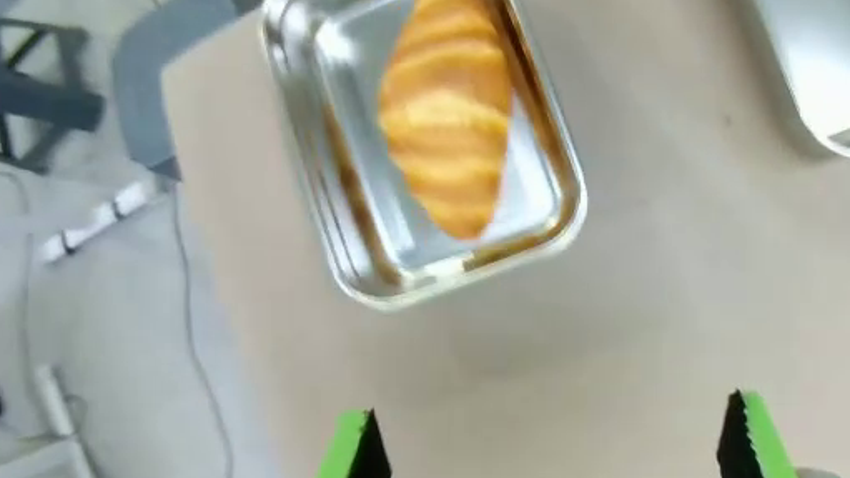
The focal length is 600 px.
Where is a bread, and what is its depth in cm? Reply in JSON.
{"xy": [446, 84], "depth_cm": 27.9}
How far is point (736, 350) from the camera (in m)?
0.320
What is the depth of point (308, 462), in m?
0.351
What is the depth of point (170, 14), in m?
0.822
